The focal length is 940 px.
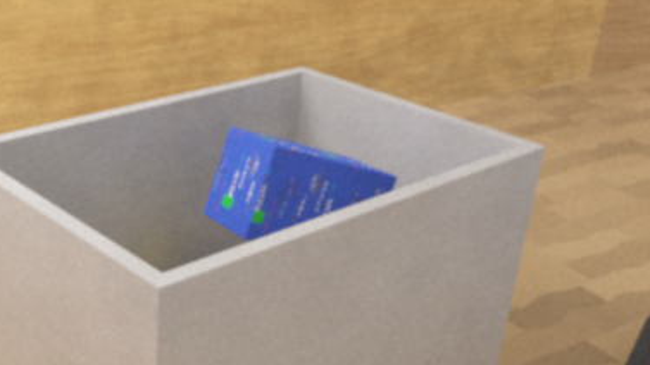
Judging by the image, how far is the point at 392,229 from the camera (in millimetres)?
658

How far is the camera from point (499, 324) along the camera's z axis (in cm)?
82.7

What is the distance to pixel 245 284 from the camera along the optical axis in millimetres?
562

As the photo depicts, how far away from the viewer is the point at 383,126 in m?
0.863

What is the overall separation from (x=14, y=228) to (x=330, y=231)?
0.691ft

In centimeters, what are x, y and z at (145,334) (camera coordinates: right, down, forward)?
(-10.1, 8.7, 52.8)

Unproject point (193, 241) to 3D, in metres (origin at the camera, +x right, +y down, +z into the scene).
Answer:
(-0.122, 0.056, 0.881)

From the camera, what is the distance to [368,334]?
68.2 centimetres

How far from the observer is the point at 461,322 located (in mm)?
777

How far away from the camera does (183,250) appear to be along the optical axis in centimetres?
87.4

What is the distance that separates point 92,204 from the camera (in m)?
0.773

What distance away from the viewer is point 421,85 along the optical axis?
1729mm

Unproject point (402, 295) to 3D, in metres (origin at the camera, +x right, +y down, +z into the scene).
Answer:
(0.055, 0.082, 0.698)
